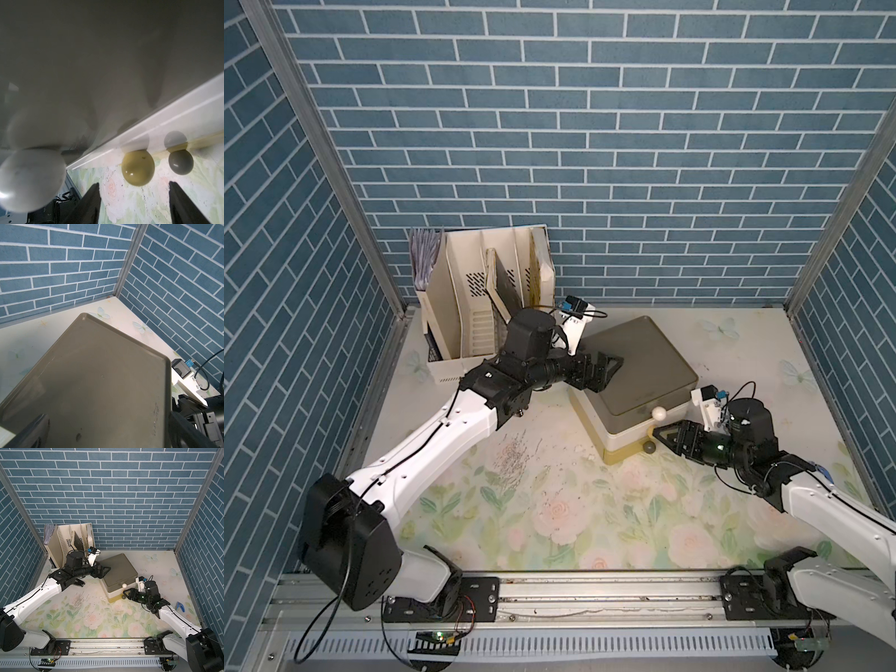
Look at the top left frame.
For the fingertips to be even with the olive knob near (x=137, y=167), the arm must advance 1.4 centimetres.
